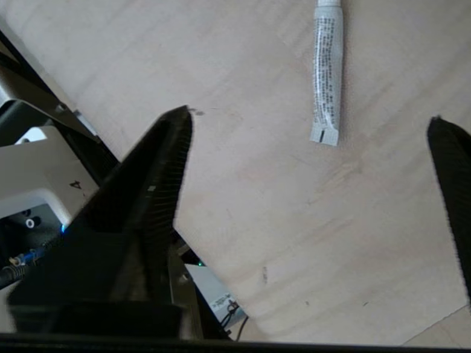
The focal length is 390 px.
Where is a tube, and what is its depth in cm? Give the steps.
Pixel: (328, 60)
Opposite edges: (313, 61), (343, 62)
Size in the image = √((343 - 313)² + (62 - 61)²) = 30 px
Physical size ≈ 1.4 cm
Distance from the camera = focal length × physical size / size in the image = 390 × 1.4 / 30 = 18.2 cm
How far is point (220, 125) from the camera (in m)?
0.20
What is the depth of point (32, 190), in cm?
33.5
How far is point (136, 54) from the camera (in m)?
0.21
